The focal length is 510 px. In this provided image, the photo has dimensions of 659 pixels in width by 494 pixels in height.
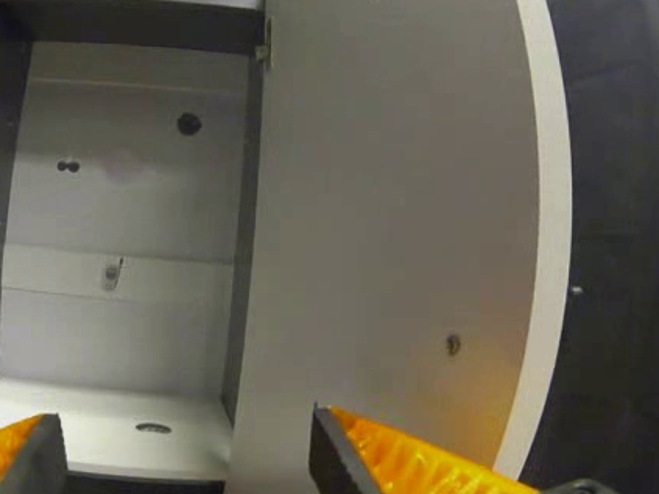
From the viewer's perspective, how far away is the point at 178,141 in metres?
0.74

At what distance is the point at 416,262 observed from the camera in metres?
0.20

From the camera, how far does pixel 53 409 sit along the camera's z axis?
1.796ft

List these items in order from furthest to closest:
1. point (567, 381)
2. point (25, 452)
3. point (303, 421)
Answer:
point (567, 381) → point (303, 421) → point (25, 452)

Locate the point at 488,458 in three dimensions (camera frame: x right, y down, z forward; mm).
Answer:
(54, 74, 140)

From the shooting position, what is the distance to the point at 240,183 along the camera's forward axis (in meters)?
0.77

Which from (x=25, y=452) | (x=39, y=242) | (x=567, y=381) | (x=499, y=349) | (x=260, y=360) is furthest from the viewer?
(x=567, y=381)

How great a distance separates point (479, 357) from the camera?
0.511ft

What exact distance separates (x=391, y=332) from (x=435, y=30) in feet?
0.47

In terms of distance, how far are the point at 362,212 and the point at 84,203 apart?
0.58m

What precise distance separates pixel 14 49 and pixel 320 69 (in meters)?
0.53

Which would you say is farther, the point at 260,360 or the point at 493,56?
the point at 260,360

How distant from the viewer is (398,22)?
0.21m

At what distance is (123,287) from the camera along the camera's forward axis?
2.313 feet

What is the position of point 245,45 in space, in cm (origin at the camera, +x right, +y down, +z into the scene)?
(-11.0, -32.9, 66.4)

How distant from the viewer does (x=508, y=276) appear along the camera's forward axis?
14.7 centimetres

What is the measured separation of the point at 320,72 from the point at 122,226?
506 mm

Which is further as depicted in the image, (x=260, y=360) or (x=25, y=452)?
(x=260, y=360)

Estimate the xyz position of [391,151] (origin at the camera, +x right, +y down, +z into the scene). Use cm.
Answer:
(3.0, -4.8, 22.4)

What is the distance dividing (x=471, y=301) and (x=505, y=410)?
0.143 feet

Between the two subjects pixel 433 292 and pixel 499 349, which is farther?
pixel 433 292

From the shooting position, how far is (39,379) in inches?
25.67

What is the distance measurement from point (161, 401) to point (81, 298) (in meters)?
0.21
